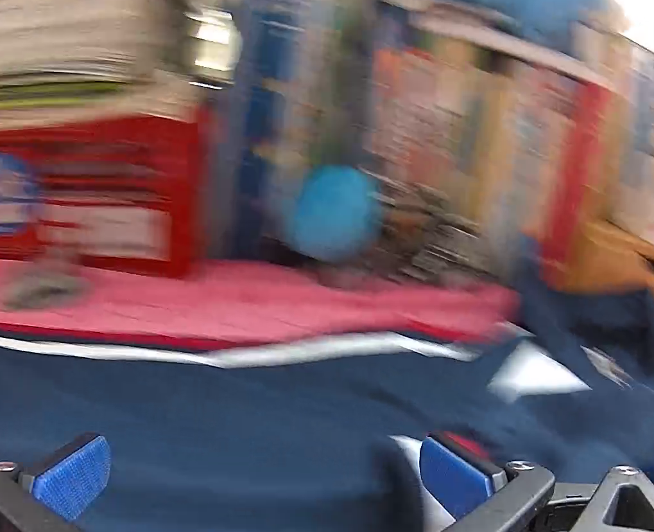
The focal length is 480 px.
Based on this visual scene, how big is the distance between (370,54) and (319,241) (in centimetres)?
16.0

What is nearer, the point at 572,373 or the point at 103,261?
the point at 572,373

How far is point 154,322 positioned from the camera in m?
0.294

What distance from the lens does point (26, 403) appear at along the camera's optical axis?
0.196m

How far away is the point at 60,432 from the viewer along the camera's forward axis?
0.606ft

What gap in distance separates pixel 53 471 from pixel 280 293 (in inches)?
10.60

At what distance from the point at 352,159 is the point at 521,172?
0.179 meters

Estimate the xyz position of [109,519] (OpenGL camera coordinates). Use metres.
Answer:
(-0.082, -0.097, -0.152)

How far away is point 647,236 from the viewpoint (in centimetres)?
44.6

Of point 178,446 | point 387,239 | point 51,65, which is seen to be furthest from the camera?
point 387,239

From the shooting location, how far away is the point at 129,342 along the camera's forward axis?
0.262 metres

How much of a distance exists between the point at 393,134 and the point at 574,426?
0.892ft

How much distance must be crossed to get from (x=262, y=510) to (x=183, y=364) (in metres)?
0.104

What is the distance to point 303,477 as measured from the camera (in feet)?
0.626

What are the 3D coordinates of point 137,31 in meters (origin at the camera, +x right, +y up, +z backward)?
(-0.114, 0.153, -0.262)

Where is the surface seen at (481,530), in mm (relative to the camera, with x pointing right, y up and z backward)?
(27, -43, -68)

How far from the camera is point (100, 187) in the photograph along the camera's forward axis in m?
0.338

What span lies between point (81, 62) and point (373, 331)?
25.4cm

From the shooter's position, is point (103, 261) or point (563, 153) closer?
point (103, 261)

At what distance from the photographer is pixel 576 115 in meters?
0.403

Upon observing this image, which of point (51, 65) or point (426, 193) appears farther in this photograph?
point (426, 193)

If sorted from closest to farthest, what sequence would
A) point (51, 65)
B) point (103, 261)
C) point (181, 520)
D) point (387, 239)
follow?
1. point (181, 520)
2. point (51, 65)
3. point (103, 261)
4. point (387, 239)

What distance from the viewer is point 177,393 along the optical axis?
0.228 metres
